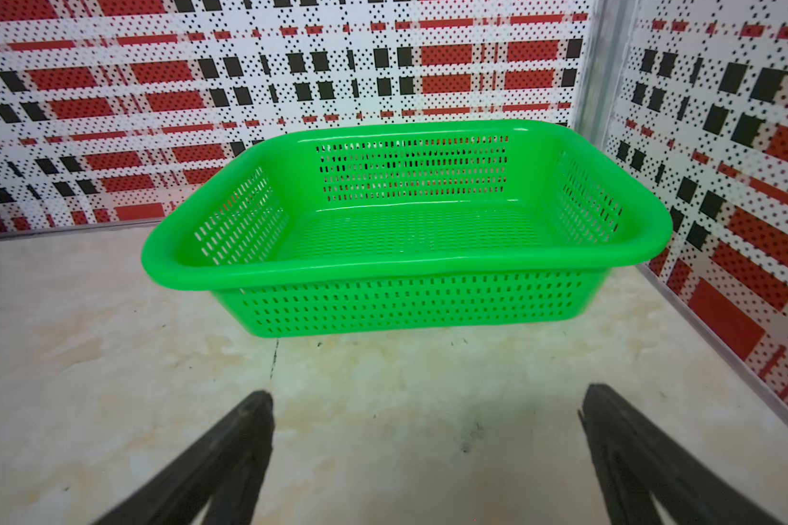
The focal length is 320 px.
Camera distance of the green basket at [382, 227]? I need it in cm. ~41 centimetres
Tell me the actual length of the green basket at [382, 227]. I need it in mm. ~374 millimetres
